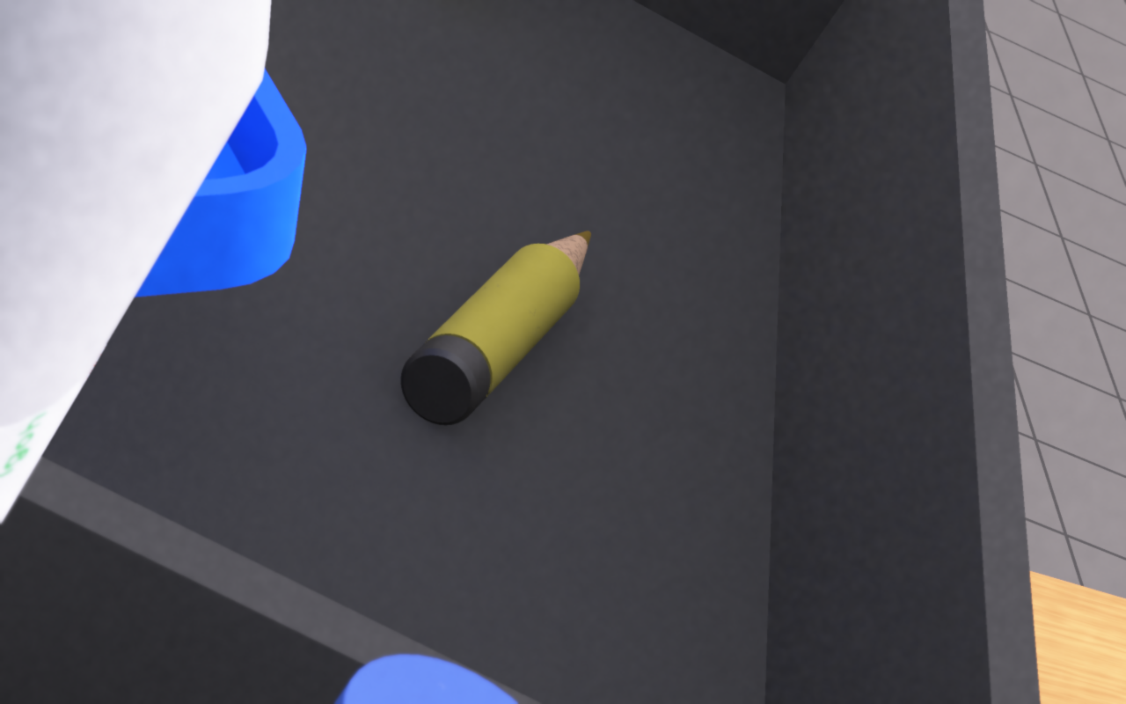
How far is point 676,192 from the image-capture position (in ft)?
2.45

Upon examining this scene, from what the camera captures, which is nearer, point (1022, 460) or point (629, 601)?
point (629, 601)

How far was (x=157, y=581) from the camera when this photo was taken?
1.413 ft

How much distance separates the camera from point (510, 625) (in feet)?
1.92

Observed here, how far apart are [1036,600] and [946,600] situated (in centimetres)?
10.9

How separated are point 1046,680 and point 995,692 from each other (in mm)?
122

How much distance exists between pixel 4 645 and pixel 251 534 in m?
0.13

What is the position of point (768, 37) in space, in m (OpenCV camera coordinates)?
(0.052, -0.080, 0.815)

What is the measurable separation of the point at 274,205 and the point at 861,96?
0.27 meters

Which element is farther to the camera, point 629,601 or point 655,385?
point 655,385

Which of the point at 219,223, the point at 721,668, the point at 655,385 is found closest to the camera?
the point at 219,223

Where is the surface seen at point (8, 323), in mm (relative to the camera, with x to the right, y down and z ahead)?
(-51, -3, 295)

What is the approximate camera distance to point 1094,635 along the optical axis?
2.151ft

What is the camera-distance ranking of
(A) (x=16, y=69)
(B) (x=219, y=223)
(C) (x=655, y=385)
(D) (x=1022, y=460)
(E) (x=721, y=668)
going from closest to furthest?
(A) (x=16, y=69)
(B) (x=219, y=223)
(E) (x=721, y=668)
(C) (x=655, y=385)
(D) (x=1022, y=460)

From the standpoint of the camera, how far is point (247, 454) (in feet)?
1.92

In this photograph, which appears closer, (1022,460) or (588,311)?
(588,311)

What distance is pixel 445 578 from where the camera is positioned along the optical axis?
0.59 m

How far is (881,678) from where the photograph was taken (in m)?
0.56

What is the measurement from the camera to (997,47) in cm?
92.2

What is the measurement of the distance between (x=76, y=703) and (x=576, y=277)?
0.789ft

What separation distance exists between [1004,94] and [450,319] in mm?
313

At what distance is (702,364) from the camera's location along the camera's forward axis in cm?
69.3

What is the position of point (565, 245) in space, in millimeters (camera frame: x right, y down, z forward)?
(0, -23, 674)
